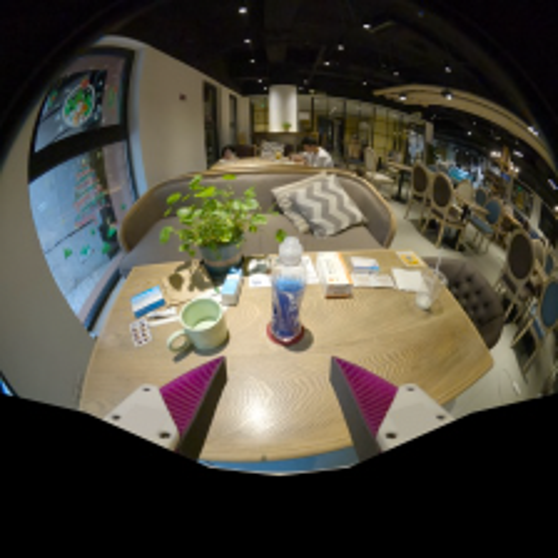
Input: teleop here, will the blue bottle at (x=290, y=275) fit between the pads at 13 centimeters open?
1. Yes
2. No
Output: 1. Yes
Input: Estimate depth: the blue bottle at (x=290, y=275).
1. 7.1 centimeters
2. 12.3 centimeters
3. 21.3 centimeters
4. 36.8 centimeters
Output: 4. 36.8 centimeters
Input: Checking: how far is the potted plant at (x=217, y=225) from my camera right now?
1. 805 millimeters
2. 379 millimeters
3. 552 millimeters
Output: 3. 552 millimeters
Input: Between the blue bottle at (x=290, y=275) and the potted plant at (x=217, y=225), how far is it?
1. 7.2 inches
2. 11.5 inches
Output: 2. 11.5 inches
